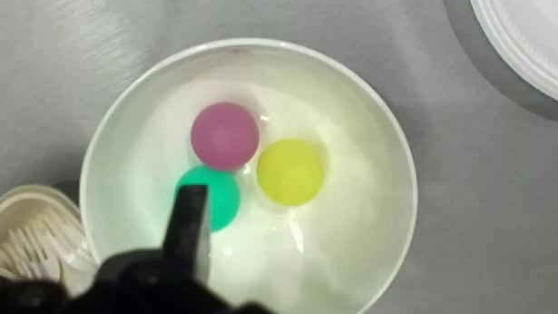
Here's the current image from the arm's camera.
> How far off is the point at <504, 165> from whoever took this picture? Round it.
43cm.
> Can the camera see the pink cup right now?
No.
> At which pixel can you see a white bowl, and how far away, in centimeters? (Use 'null' if it's out of view.)
<344, 228>, 41cm
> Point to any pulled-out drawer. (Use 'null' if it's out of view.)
null
